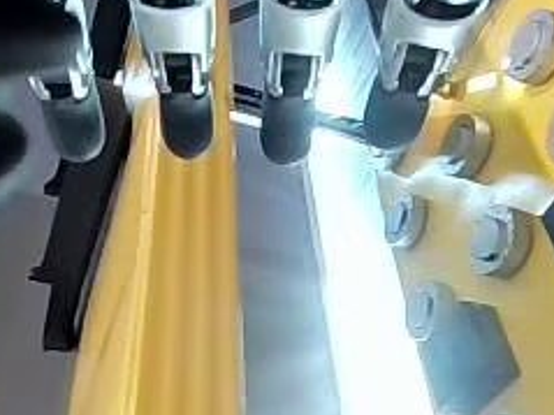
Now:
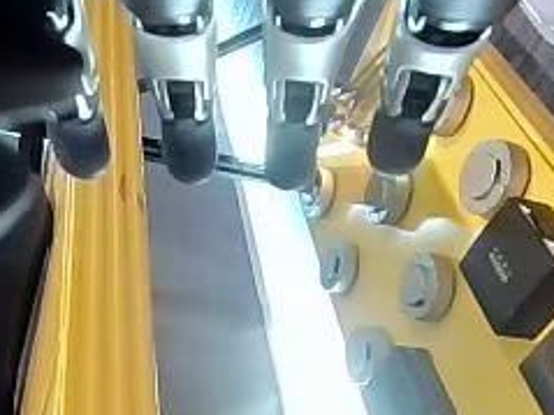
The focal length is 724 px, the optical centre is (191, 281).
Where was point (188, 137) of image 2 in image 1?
moved
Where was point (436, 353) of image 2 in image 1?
[504, 309]
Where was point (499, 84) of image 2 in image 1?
out of view
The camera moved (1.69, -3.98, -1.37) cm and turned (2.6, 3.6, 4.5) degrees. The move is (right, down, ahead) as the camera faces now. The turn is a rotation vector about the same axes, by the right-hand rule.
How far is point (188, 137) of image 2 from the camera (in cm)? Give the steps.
Match in image 1: it moved, so can't triangulate
Depth by eye ~ 17.3 cm
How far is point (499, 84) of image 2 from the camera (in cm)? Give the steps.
Match in image 1: out of view, so can't triangulate
Depth by eye ~ 78.3 cm
